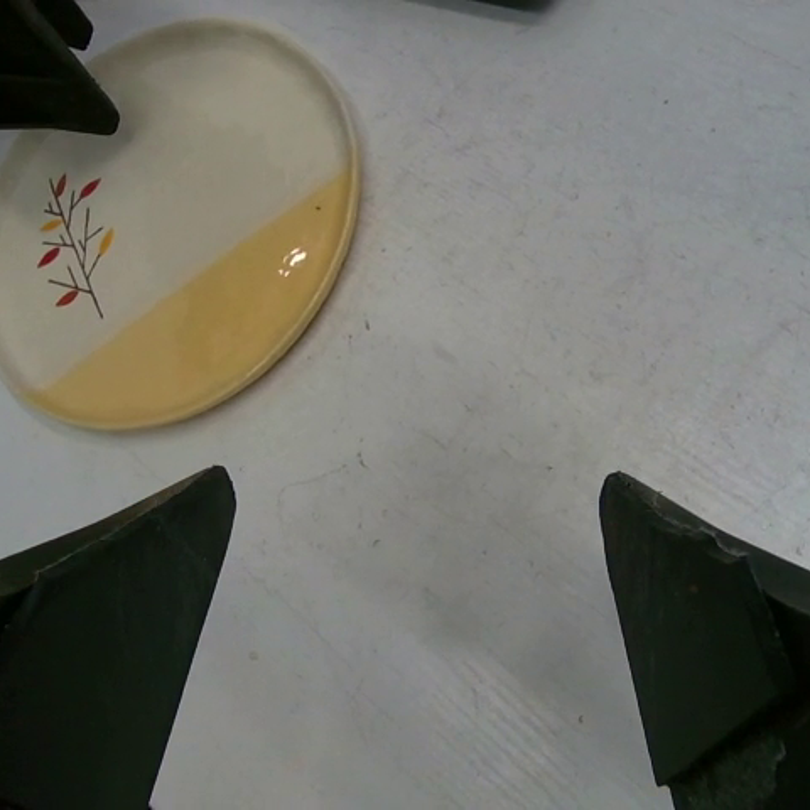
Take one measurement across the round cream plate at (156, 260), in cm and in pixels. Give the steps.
Real span: about 21.3 cm
Edge pixels: (12, 386), (321, 70)
Span in pixels = sqrt((321 - 12)^2 + (386 - 70)^2) = 442 px
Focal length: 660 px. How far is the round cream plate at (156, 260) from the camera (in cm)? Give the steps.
Distance = focal length * real span / span in pixels = 660 * 21.3 / 442 = 31.8 cm
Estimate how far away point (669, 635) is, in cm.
10.7
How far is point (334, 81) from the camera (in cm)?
31.4
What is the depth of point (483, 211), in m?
0.277
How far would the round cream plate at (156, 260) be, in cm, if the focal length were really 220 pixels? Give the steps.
Distance = focal length * real span / span in pixels = 220 * 21.3 / 442 = 10.6 cm
